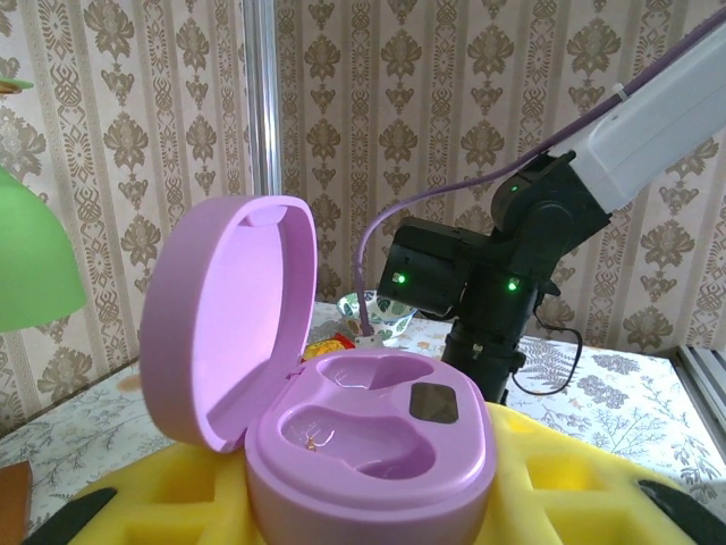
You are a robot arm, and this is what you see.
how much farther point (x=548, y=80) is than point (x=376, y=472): 57.9 cm
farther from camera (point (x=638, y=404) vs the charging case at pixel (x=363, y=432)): point (x=638, y=404)
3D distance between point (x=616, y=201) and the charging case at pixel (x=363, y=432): 29.9 cm
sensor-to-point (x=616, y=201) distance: 30.5 cm
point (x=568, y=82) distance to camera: 63.8 cm
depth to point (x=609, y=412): 51.6 cm
